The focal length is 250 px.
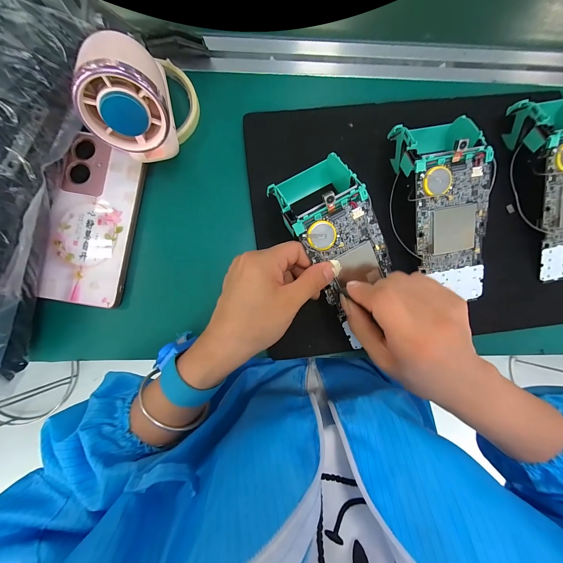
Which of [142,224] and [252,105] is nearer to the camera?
[142,224]

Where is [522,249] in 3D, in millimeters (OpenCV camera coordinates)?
(250, -33, 260)

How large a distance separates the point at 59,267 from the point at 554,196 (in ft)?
1.525

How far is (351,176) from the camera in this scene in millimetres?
213

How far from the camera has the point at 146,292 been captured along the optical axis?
0.258 meters

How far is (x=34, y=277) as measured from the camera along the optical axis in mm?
221

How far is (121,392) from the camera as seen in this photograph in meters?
0.219

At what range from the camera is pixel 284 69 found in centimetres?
28.0

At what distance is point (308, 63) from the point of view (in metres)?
0.282

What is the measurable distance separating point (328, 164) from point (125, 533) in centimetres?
29.8

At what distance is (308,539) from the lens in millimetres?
114

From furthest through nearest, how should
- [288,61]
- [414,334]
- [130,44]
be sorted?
[288,61] → [130,44] → [414,334]

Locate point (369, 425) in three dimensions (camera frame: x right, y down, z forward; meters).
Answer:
(0.065, 0.106, 0.184)

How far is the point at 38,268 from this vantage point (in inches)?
8.86

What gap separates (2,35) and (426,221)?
367 millimetres

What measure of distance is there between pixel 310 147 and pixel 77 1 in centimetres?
23.5

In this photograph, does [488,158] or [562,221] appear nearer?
[488,158]

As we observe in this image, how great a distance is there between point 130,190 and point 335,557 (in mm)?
312

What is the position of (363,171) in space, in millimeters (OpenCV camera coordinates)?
(83, -111, 253)

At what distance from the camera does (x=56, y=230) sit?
9.31 inches

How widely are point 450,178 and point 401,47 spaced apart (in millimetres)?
189

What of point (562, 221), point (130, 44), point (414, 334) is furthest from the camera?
point (562, 221)

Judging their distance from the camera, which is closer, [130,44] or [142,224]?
[130,44]
